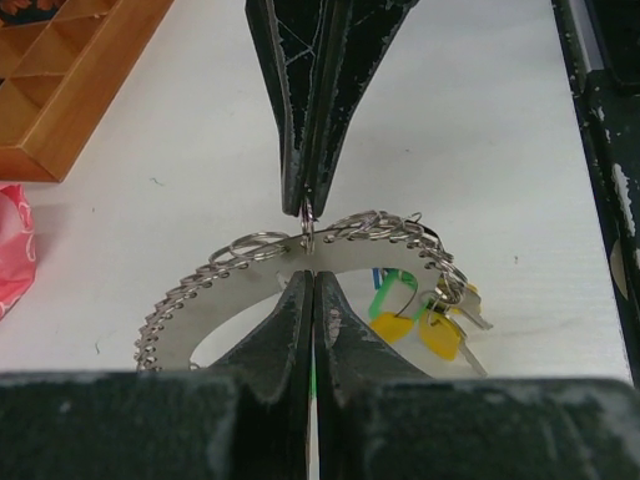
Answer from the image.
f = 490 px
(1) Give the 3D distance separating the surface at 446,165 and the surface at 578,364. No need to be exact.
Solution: around 6 in
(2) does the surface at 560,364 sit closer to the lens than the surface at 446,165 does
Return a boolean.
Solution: true
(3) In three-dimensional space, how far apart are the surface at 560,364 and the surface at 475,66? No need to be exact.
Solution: around 9 in
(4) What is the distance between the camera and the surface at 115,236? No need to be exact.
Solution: around 15 in
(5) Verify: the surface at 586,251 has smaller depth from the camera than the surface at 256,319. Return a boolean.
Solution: true
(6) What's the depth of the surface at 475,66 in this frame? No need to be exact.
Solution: around 14 in
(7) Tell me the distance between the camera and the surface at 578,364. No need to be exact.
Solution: around 9 in
